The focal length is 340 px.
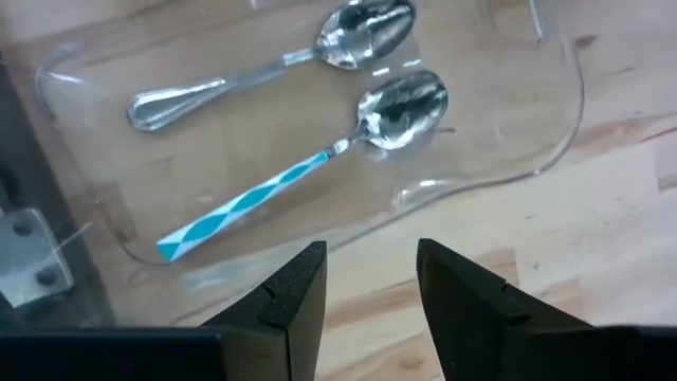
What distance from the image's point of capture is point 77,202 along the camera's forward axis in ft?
0.689

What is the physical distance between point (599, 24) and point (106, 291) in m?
0.384

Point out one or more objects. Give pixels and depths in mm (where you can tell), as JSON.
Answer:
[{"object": "clear tray", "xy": [529, 168]}, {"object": "plain metal spoon", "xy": [274, 64], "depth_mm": 214}, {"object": "teal-and-white handle", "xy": [316, 164], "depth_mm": 212}]

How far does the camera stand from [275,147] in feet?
0.728

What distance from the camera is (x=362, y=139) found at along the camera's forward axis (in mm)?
228

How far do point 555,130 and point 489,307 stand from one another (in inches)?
9.23

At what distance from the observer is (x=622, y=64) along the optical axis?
248mm

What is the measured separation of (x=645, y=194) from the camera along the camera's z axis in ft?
0.873

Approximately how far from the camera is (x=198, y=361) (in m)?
0.036

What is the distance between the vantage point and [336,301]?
244mm

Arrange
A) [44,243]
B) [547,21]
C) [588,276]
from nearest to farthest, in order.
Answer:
[44,243] → [547,21] → [588,276]

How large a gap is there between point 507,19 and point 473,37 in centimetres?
2.7

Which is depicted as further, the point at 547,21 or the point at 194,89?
the point at 547,21

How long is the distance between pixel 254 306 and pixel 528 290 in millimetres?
262

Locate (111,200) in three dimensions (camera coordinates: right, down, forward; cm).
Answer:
(-14.4, 0.4, 21.3)

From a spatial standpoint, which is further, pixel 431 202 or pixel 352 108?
pixel 431 202

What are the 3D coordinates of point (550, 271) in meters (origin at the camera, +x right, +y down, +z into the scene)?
(0.162, 0.060, 0.264)

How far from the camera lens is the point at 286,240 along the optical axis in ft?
0.765
